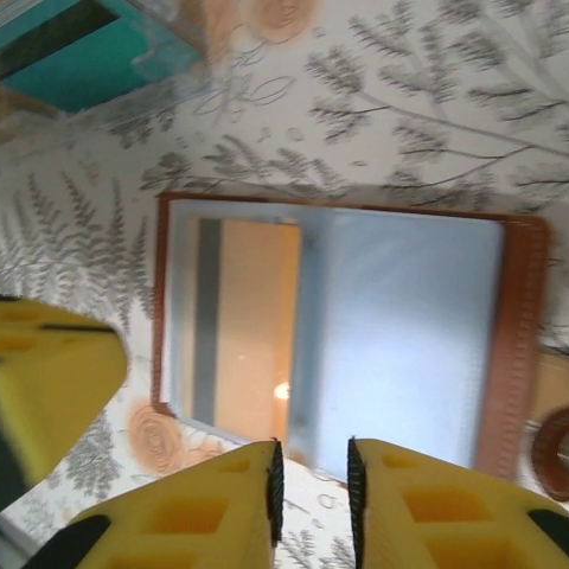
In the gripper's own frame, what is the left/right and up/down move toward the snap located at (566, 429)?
Right by 7.4 centimetres, then down by 2.4 centimetres.
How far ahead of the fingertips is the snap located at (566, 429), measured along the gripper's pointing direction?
About 3.4 centimetres.
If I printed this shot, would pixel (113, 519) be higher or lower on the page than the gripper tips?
Lower.
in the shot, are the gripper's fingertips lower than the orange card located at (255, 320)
Yes.
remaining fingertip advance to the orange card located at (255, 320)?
About 8.6 centimetres.
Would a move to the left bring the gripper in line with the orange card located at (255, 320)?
Yes.
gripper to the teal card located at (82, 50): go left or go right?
Left.
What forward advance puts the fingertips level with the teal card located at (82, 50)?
About 13.7 centimetres.
